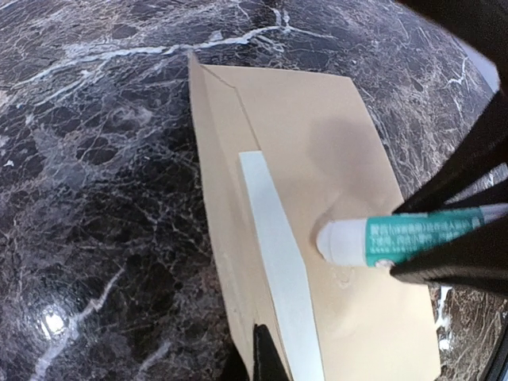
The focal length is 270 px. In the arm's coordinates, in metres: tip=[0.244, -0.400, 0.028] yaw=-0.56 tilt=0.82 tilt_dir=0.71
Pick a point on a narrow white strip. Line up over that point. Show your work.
Narrow white strip: at (282, 261)
Where the gripper would land: (243, 330)
Error right in the image ≈ 0.018 m
Error up in the image ≈ 0.030 m
Image right, in the arm's axes = (cos(yaw), sin(yaw)) = (cos(-0.56), sin(-0.56)) = (0.847, -0.531)
Image up, in the arm's axes = (-sin(yaw), cos(yaw)) = (0.531, 0.847)
Move = error right × image right + error up × image up = 0.018 × (0.847, -0.531) + 0.030 × (0.531, 0.847) = (0.031, 0.016) m
New position = tip + move = (0.244, -0.400) + (0.031, 0.016) = (0.275, -0.384) m
Distance to move = √(0.031² + 0.016²) = 0.035 m
Lined up before moving (within 0.02 m)? 0.035 ≥ 0.02, so no
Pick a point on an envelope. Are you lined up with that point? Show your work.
Envelope: at (307, 121)
Where the gripper would land: (243, 330)
Error right in the image ≈ 0.038 m
Error up in the image ≈ 0.107 m
Image right, in the arm's axes = (cos(yaw), sin(yaw)) = (cos(-0.56), sin(-0.56)) = (0.847, -0.531)
Image up, in the arm's axes = (-sin(yaw), cos(yaw)) = (0.531, 0.847)
Move = error right × image right + error up × image up = 0.038 × (0.847, -0.531) + 0.107 × (0.531, 0.847) = (0.089, 0.070) m
New position = tip + move = (0.244, -0.400) + (0.089, 0.070) = (0.333, -0.330) m
Distance to move = √(0.089² + 0.070²) = 0.113 m
Lined up (within 0.02 m)? 0.113 ≥ 0.02, so no
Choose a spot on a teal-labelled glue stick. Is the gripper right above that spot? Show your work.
Teal-labelled glue stick: at (375, 241)
Where the gripper would land: (243, 330)
Error right in the image ≈ 0.045 m
Error up in the image ≈ 0.033 m
Image right, in the arm's axes = (cos(yaw), sin(yaw)) = (cos(-0.56), sin(-0.56)) = (0.847, -0.531)
Image up, in the arm's axes = (-sin(yaw), cos(yaw)) = (0.531, 0.847)
Move = error right × image right + error up × image up = 0.045 × (0.847, -0.531) + 0.033 × (0.531, 0.847) = (0.056, 0.004) m
New position = tip + move = (0.244, -0.400) + (0.056, 0.004) = (0.300, -0.396) m
Distance to move = √(0.056² + 0.004²) = 0.056 m
Lined up (within 0.02 m)? 0.056 ≥ 0.02, so no
